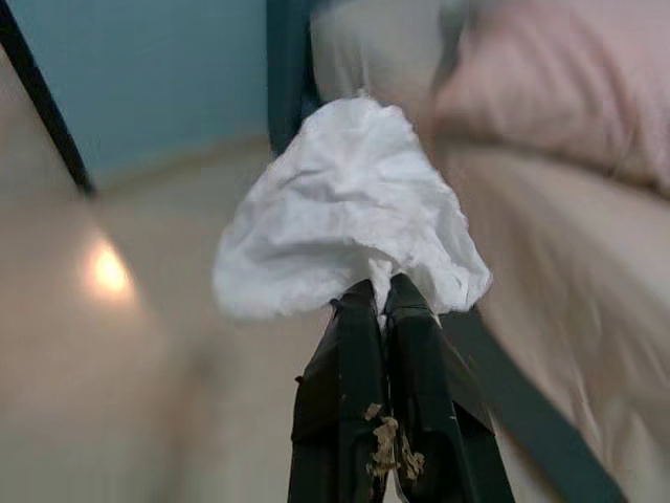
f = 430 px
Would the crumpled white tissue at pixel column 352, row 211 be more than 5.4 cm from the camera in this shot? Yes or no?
Yes.

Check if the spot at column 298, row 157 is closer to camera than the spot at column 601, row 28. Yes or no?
Yes.

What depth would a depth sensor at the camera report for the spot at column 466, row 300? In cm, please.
Measured from the camera, the spot at column 466, row 300 is 11.8 cm away.

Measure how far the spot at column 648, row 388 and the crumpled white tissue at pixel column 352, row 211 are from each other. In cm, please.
Taking depth into account, the spot at column 648, row 388 and the crumpled white tissue at pixel column 352, row 211 are 53.1 cm apart.

